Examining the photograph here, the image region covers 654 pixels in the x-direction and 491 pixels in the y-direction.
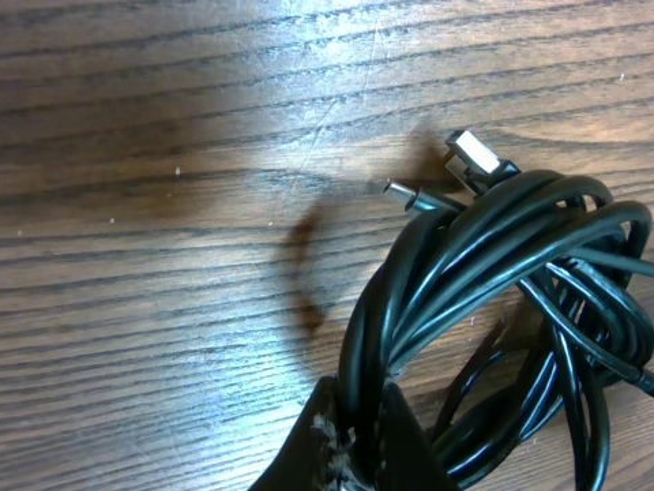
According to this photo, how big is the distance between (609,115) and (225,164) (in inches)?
4.76

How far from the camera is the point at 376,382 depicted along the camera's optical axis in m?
0.090

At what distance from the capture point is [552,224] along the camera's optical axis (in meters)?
0.102

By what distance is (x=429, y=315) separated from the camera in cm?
9.4

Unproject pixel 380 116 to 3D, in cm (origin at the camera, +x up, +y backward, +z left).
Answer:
(3.4, -11.8, -1.5)

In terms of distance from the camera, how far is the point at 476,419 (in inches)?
5.62

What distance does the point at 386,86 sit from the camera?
115 mm

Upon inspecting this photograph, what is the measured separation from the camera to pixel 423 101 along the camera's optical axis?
119 millimetres

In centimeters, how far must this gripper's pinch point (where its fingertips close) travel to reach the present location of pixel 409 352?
1.5

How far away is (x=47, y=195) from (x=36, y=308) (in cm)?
2.9

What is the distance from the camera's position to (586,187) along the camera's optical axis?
110 mm

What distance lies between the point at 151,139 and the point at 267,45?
0.114ft

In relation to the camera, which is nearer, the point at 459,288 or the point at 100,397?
the point at 459,288

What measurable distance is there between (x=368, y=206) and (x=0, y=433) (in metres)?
0.114

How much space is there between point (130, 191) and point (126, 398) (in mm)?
59

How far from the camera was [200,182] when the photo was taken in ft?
0.370

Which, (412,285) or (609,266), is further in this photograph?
(609,266)

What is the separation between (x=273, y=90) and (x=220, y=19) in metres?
0.019

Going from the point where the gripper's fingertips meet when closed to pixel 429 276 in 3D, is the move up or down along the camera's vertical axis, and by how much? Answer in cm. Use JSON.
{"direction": "up", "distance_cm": 2.7}

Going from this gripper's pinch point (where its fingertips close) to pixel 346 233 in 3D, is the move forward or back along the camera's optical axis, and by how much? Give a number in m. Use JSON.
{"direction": "forward", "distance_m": 0.032}

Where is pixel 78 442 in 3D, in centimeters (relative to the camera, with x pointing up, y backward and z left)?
(-5.5, -12.9, 6.9)

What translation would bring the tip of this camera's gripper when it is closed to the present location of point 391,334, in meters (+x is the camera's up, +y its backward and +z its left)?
(0.015, 0.003, -0.006)

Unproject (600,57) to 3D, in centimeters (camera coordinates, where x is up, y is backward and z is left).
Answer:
(5.7, -12.7, -8.3)

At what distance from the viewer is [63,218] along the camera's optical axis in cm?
10.8
